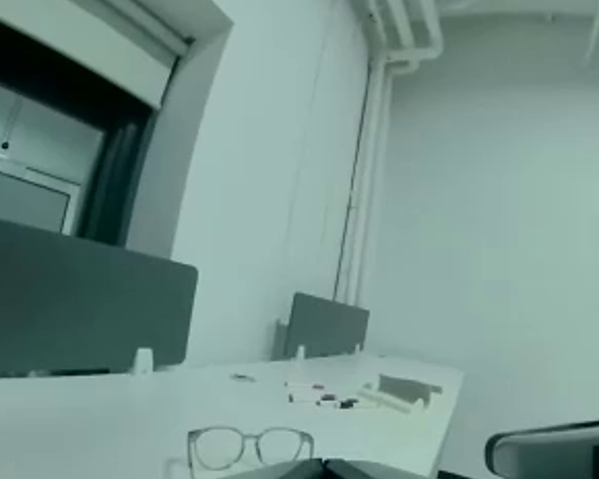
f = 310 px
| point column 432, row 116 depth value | 203 centimetres. |
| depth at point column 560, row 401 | 115 centimetres. |
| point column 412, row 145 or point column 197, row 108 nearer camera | Point column 197, row 108. |
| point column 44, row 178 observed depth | 341 centimetres. |
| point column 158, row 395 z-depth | 51 centimetres. |
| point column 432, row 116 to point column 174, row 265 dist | 200 centimetres. |
